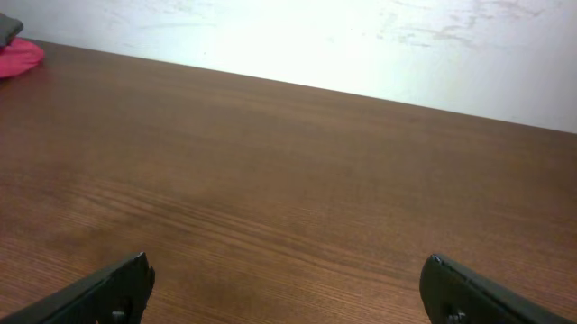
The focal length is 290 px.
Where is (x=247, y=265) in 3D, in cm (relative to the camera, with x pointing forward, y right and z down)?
(27.0, -3.5, 9.7)

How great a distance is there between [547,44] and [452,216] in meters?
0.37

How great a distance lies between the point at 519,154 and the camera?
466 mm

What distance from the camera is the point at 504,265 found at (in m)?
0.29

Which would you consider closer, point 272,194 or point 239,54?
point 272,194

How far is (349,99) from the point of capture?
0.58 metres

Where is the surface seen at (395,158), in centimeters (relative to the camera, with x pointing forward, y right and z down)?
(42.9, 16.1, -0.3)

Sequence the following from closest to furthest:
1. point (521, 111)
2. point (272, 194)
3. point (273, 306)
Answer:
point (273, 306) → point (272, 194) → point (521, 111)

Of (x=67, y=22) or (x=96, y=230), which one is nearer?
(x=96, y=230)

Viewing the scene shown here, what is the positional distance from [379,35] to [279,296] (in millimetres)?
476

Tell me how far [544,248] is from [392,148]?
21.3 centimetres

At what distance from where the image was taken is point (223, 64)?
638mm

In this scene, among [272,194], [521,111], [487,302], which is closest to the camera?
[487,302]

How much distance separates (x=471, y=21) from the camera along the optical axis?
1.574 feet

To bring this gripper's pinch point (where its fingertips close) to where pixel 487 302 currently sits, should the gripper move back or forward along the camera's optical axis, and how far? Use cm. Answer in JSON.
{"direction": "back", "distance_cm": 2.9}

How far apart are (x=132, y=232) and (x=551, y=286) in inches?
16.07

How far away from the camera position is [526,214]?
355mm

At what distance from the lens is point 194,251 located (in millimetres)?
278

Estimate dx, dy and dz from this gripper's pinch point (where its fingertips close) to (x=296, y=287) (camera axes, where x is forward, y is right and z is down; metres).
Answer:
(0.162, 0.009, 0.077)

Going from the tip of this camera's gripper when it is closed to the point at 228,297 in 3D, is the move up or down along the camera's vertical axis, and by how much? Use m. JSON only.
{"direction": "down", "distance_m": 0.080}

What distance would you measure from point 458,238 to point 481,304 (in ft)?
0.95

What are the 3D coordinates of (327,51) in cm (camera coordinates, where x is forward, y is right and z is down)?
(56.7, 8.1, -21.2)

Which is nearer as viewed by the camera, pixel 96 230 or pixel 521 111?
pixel 96 230

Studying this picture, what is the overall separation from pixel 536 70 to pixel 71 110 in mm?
781

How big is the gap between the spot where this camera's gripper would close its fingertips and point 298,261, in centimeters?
19.3

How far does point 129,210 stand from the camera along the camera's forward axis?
31.2 centimetres

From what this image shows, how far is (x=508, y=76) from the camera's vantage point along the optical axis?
512mm
